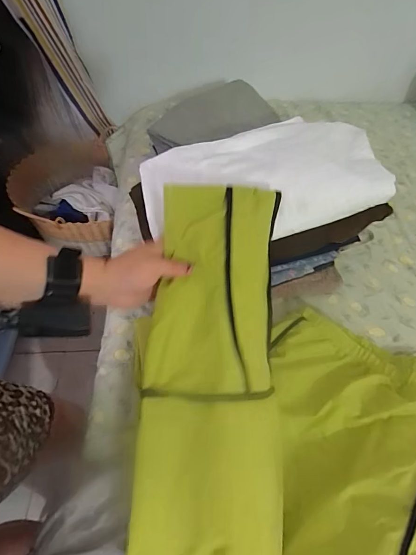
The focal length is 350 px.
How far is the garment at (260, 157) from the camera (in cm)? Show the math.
Endpoints: (149, 230), (388, 170)
True size ≈ 42.2 cm
Apparent size = √((388 − 149)² + (230 − 170)²) = 246 px
Distance from the camera = focal length × true size ÷ apparent size = 350 × 42.2 ÷ 246 = 60.0 cm
